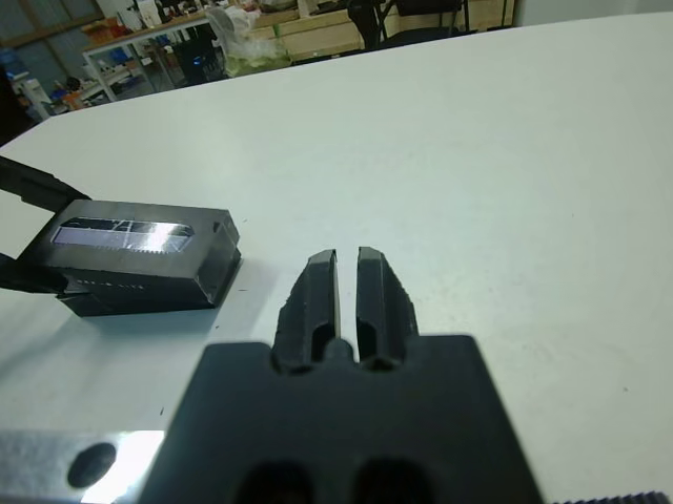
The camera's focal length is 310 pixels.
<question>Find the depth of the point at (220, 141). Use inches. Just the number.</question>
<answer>15.6</answer>
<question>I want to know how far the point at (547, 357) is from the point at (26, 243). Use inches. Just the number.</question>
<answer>17.6</answer>
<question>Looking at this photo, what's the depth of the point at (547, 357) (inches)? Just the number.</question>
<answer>5.4</answer>
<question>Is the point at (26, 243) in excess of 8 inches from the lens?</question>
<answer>Yes.</answer>
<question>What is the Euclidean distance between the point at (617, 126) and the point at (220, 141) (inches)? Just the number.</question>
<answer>16.3</answer>
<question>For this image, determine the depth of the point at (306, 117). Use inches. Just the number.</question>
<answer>15.8</answer>
